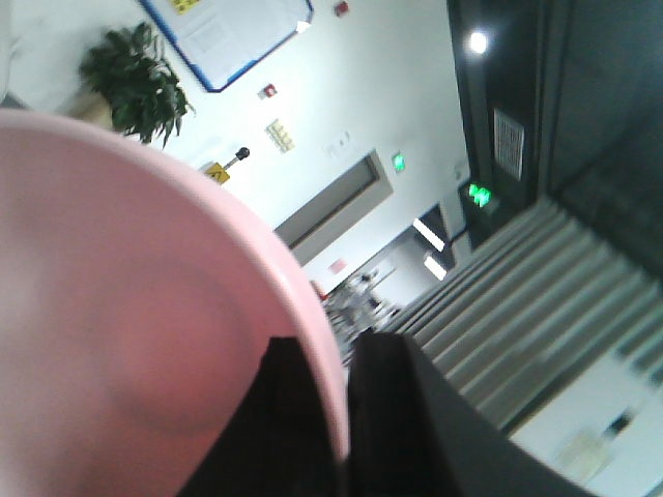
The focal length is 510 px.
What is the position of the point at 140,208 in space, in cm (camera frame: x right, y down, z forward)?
(-4.9, -0.7, 13.4)

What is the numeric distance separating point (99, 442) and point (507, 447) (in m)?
0.128

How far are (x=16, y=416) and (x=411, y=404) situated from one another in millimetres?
120

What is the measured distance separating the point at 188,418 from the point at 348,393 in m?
0.082

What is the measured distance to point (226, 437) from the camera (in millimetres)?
83

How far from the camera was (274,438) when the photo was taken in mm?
84

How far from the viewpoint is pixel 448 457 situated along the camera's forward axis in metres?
0.071

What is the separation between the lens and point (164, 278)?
0.504 ft

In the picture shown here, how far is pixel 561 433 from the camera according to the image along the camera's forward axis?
2609mm

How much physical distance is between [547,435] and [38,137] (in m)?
2.968

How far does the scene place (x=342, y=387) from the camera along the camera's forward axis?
0.098 metres

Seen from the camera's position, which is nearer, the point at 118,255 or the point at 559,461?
the point at 118,255

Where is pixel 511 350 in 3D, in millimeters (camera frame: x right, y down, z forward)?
(1238, 772, 3478)

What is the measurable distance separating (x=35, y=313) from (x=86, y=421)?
36 millimetres

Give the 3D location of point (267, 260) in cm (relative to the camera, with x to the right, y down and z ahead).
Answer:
(-1.2, 0.5, 9.7)

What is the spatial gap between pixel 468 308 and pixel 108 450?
3.750 metres

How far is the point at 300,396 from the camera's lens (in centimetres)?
9.5

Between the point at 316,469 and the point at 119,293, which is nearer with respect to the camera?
the point at 316,469

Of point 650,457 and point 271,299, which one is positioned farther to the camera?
point 650,457

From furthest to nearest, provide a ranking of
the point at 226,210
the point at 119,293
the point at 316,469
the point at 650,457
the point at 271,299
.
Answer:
1. the point at 650,457
2. the point at 119,293
3. the point at 271,299
4. the point at 226,210
5. the point at 316,469

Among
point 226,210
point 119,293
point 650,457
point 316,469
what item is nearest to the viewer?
point 316,469

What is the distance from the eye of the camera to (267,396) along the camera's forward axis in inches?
3.73

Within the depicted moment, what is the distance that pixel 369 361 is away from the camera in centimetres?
10.5
